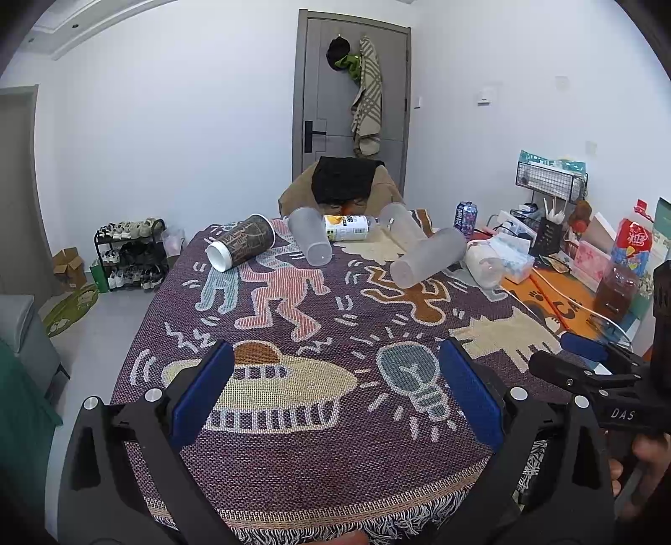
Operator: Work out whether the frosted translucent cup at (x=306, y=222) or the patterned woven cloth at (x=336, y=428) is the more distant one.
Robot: Probably the frosted translucent cup.
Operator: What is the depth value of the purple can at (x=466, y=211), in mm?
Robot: It's roughly 656 millimeters from the lens.
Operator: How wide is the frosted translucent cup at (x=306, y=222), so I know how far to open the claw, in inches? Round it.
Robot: It measures about 3 inches.
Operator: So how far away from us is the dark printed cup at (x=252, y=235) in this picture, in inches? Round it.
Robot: It's 20 inches away.
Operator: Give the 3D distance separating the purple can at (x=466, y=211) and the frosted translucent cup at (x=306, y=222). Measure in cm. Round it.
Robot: I get 45 centimeters.
